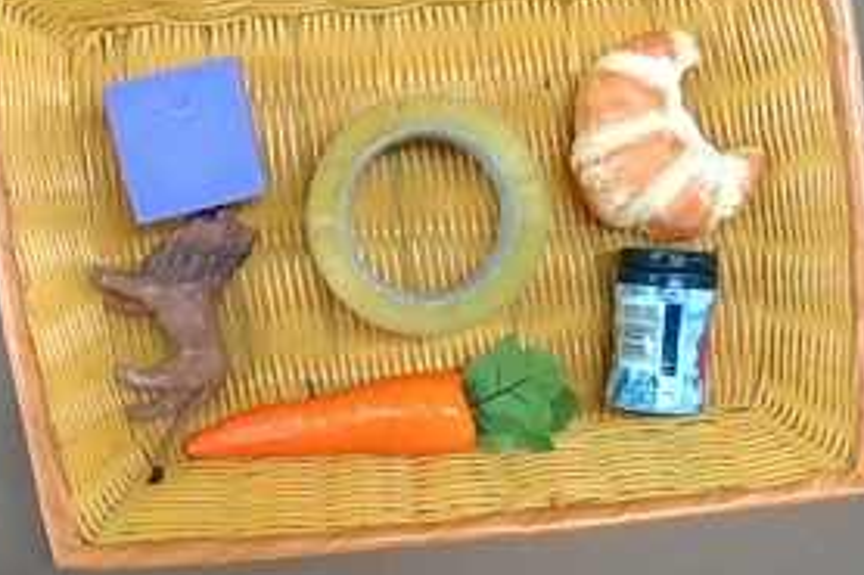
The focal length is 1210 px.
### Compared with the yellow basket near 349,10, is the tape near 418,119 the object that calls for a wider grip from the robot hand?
No

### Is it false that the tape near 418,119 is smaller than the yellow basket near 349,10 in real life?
No

